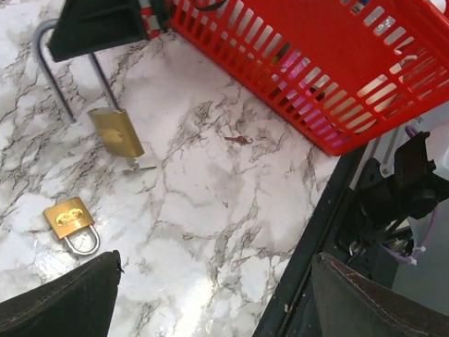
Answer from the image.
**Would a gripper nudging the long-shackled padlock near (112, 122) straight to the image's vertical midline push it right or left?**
right

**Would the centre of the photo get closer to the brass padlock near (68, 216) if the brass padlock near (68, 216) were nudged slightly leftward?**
no

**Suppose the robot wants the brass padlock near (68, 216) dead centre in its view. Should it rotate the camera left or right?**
left

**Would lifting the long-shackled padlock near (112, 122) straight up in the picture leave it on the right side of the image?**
no

